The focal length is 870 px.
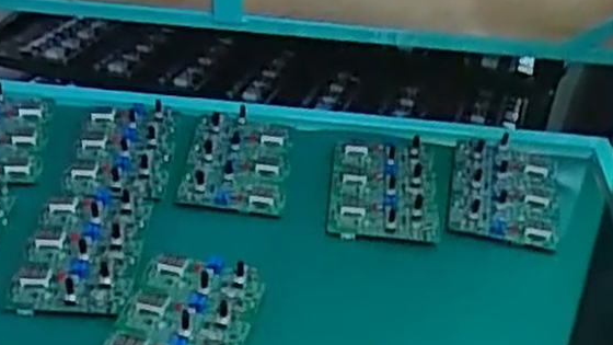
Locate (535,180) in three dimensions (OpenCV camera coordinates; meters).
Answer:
(0.231, 0.008, 0.891)

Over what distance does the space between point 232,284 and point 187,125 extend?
0.816 ft

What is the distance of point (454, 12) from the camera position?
2.822 ft

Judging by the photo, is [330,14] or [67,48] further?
[67,48]

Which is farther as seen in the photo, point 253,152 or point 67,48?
point 67,48

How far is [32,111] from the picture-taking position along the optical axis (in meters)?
0.924

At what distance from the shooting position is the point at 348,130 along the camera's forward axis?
953 mm

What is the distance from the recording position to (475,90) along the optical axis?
124.2cm

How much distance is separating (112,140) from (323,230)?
248 mm

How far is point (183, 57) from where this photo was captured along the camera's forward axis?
4.326 ft

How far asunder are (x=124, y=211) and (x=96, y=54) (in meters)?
0.570

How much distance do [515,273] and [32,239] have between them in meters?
0.436

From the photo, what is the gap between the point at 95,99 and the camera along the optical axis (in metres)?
0.953

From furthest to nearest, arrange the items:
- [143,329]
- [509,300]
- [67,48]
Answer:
[67,48] > [509,300] > [143,329]

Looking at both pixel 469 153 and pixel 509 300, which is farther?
pixel 469 153

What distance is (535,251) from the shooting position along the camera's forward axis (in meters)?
0.821

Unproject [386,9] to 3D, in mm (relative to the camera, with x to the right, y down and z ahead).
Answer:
(79, -161, 866)

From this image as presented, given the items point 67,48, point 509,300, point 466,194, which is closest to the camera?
point 509,300

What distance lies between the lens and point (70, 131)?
907 mm

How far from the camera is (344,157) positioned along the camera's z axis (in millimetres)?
905

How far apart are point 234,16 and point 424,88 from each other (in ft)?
1.494

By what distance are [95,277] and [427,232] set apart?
1.005ft

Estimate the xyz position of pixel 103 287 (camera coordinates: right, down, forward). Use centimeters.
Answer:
(-17.1, 9.7, 72.5)
